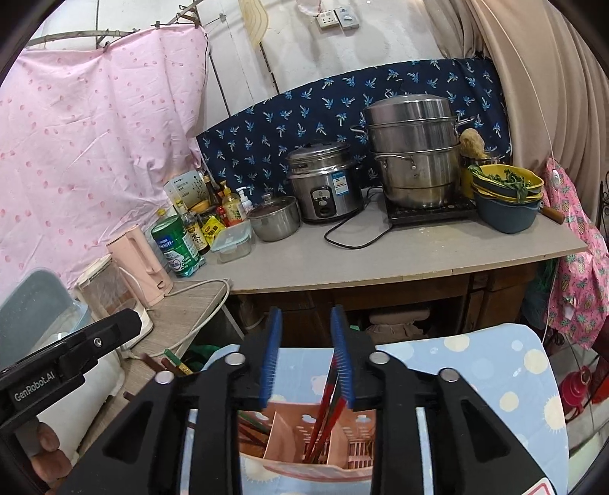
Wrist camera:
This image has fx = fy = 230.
Of point (x=398, y=220) and point (x=184, y=257), nearest the camera position is point (x=398, y=220).
Taking point (x=333, y=382) as the reference, point (x=421, y=321) is farther away by 32.6 inches.
The distance between the lens and point (x=327, y=197) is 29.8 inches.
When point (x=396, y=109) and point (x=315, y=407) are compared by camera distance, the farther is point (x=396, y=109).
Point (x=327, y=197) lies at a distance from point (x=184, y=257) of about 21.3 inches.
Straight-line distance, point (x=421, y=321) to point (x=398, y=220): 24.3 inches.
